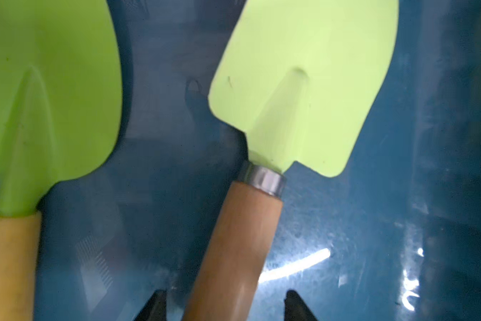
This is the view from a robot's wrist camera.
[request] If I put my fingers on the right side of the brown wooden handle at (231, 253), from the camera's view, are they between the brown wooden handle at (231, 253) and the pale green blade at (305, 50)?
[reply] yes
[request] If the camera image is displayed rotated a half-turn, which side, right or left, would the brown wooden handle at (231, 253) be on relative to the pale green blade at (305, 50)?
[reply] right
